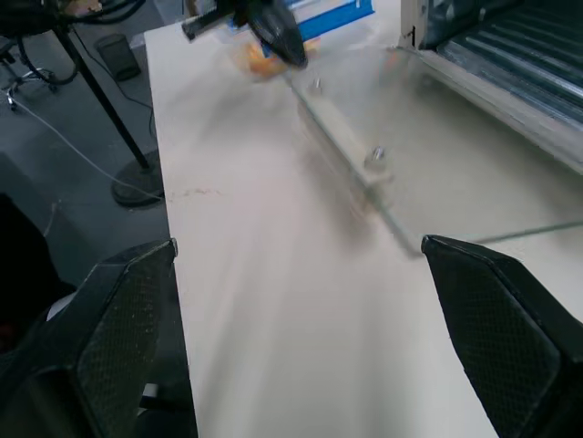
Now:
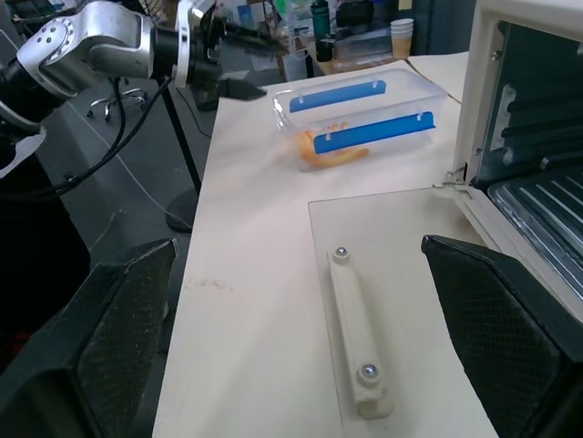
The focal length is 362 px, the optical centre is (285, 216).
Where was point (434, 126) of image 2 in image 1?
[373, 11]
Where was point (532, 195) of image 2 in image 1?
[478, 41]
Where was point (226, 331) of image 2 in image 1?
[224, 224]
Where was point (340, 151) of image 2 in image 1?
hidden
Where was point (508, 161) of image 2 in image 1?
[451, 15]
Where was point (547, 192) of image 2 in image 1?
[490, 36]
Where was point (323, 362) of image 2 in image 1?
[326, 221]
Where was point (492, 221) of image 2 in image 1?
[448, 70]
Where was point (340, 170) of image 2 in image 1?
[291, 72]
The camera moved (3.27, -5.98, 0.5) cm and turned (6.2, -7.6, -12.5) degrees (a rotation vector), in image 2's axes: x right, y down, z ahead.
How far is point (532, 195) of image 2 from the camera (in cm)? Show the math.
In image 1: (478, 41)
Lens distortion: small
Without the rotation = (478, 41) rotated by (-6.2, 7.6, 12.5) degrees = (567, 126)
Shift in y = 126 - 195 = -69 px
Pixels from centre = 126 - 216 = -90 px
Depth = (focal length * move down - pixels from centre * move ahead) / shift = (362 * (-5.98) - (-90) * 0.5) / (-69) = (-2164.76 - (-45)) / (-69) = -2119.76 / (-69) = 30.7 cm
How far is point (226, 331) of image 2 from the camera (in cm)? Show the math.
In image 1: (224, 224)
Lens distortion: small
Without the rotation = (224, 224) rotated by (-6.2, 7.6, 12.5) degrees = (267, 255)
Shift in y = 255 - 331 = -76 px
Pixels from centre = 255 - 216 = 39 px
Depth = (focal length * move down - pixels from centre * move ahead) / shift = (362 * (-5.98) - 39 * 0.5) / (-76) = (-2164.76 - 19.5) / (-76) = -2184.26 / (-76) = 28.7 cm
